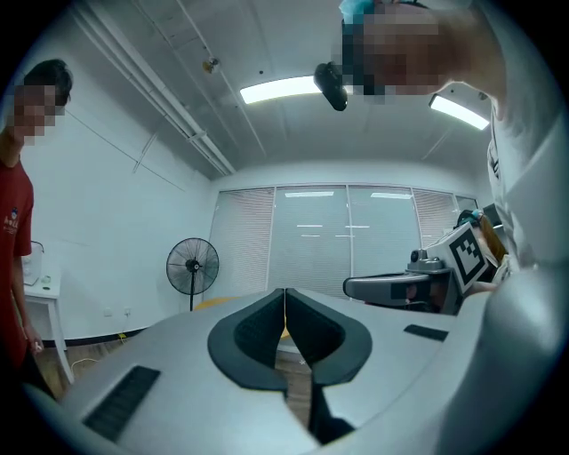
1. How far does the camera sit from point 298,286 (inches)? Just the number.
69.1
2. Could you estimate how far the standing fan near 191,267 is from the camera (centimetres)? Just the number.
167.2
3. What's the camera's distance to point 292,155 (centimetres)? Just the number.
234.7
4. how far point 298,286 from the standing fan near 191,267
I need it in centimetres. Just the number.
155.0
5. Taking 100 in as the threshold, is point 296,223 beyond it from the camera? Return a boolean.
False
